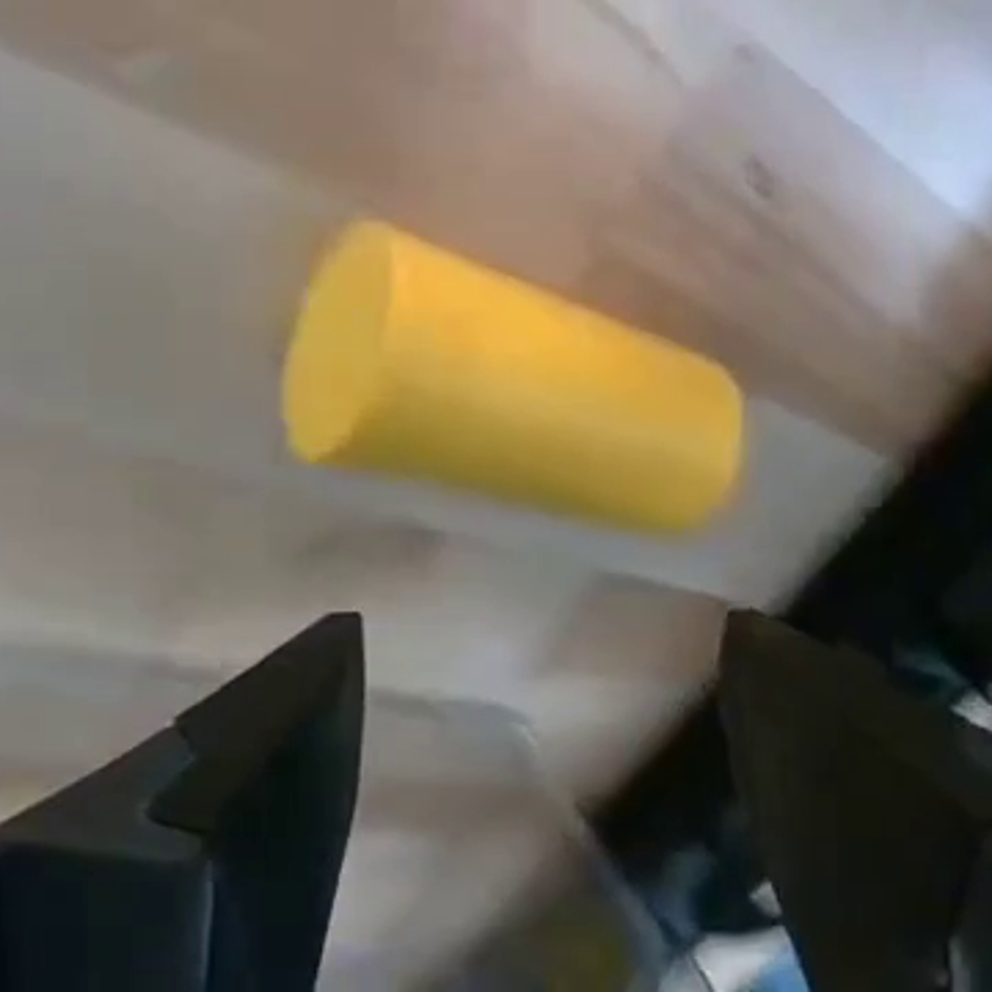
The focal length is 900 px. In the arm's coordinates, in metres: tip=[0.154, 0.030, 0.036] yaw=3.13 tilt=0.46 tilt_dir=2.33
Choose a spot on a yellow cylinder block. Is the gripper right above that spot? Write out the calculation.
Yellow cylinder block: at (508, 414)
Going straight down, the gripper lands at: (420, 430)
Error right in the image: about 0.003 m
Error up in the image: about 0.022 m
Image right, in the arm's axes = (cos(yaw), sin(yaw)) = (cos(3.13), sin(3.13)) = (-1.000, 0.012)
Image up, in the arm's axes = (-sin(yaw), cos(yaw)) = (-0.012, -1.000)
Move = error right * image right + error up * image up = 0.003 * (-1.000, 0.012) + 0.022 * (-0.012, -1.000) = (-0.003, -0.022) m
New position = tip + move = (0.154, 0.030) + (-0.003, -0.022) = (0.151, 0.008) m
Length of the move = sqrt((-0.003)^2 + (-0.022)^2) = 0.022 m
Lined up (within 0.02 m)? 0.022 >= 0.02, so no
